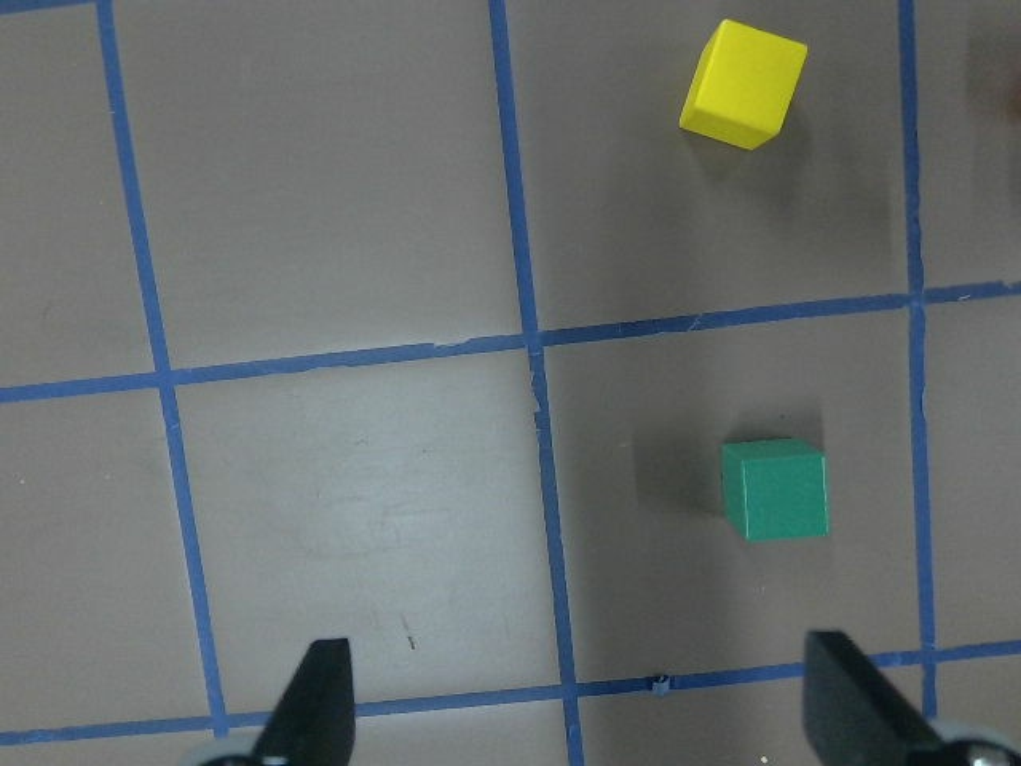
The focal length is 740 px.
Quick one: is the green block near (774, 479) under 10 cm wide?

Yep

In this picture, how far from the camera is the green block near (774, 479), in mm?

Maybe 423 mm.

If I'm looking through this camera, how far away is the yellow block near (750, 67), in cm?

Maybe 40 cm.

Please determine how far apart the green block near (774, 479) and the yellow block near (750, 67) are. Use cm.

Just about 23 cm.

